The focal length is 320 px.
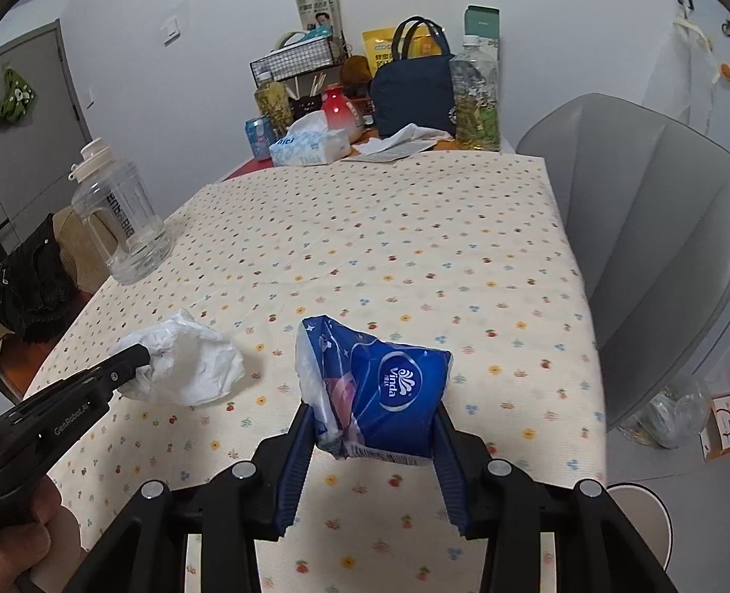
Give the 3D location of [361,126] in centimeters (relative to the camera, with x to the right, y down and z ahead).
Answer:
(-1.0, -38.7, 65.0)

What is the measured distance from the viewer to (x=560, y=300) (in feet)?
0.75

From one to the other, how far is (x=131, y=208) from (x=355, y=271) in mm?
344

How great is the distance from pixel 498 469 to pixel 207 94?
132.0 centimetres

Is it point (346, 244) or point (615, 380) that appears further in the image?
point (615, 380)

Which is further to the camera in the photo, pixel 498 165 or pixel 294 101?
pixel 294 101

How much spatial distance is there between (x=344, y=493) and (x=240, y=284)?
0.774 feet

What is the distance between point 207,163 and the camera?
1116mm

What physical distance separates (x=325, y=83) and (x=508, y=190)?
0.65 meters

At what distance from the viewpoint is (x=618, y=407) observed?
0.35 meters

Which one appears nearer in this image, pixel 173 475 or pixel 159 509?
pixel 159 509

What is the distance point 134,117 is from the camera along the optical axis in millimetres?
1007

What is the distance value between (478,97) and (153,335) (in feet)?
1.88

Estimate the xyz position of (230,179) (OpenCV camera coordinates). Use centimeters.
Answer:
(-29.9, -26.8, 64.0)

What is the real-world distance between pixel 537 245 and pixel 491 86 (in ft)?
1.16

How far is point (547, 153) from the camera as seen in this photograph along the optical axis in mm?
473

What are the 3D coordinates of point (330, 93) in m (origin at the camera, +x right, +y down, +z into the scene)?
(-0.075, -0.454, 0.604)

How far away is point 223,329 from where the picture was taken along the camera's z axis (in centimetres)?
27.1

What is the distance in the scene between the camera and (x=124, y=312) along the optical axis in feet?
1.11

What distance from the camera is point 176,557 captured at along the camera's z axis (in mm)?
46

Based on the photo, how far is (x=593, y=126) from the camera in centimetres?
40.1

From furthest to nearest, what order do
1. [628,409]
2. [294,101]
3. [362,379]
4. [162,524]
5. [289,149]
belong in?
[294,101]
[289,149]
[628,409]
[362,379]
[162,524]

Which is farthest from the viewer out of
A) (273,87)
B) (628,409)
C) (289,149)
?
(273,87)
